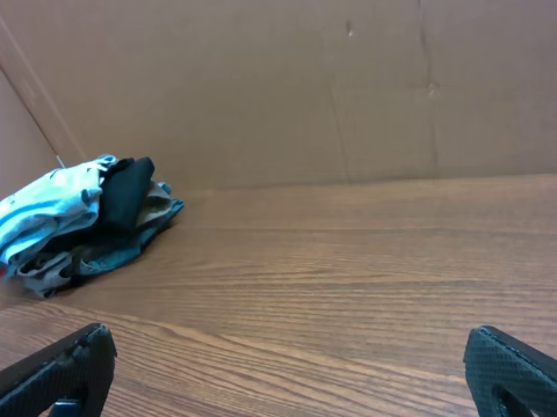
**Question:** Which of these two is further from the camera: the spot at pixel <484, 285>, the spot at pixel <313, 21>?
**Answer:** The spot at pixel <313, 21>, by depth.

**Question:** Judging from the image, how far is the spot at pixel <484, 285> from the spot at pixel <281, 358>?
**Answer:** About 20.8 cm apart.

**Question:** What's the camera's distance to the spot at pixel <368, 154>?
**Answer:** Approximately 63.4 cm.

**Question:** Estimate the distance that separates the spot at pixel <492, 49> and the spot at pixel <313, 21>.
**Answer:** Somewhere around 25.2 cm.

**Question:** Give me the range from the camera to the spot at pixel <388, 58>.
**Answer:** Somewhere near 54.6 cm.

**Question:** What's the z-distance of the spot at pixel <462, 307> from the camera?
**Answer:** 34.0 cm from the camera.

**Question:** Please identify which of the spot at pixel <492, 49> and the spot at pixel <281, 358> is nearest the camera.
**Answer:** The spot at pixel <281, 358> is nearer.

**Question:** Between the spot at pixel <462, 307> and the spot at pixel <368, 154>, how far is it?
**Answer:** roughly 34.6 cm

